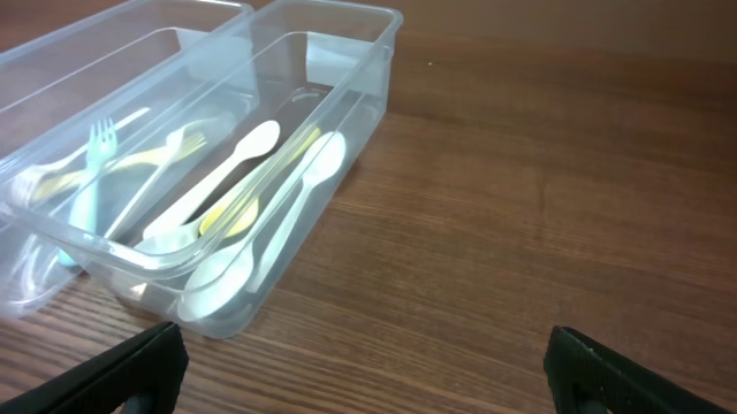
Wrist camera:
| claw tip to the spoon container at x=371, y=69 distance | 10 inches |
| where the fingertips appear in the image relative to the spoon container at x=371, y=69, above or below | below |
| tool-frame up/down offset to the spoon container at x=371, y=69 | up by 2 inches |
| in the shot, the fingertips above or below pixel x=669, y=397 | above |
